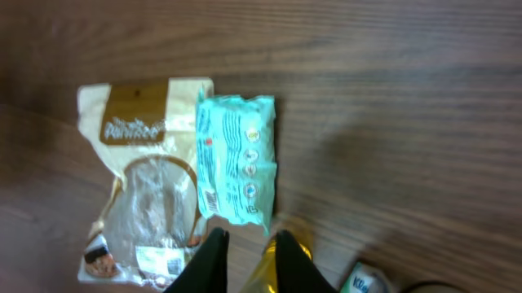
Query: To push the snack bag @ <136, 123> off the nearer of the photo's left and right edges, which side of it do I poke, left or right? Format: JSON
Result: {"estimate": "right"}
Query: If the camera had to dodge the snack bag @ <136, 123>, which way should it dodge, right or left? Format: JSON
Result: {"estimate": "right"}
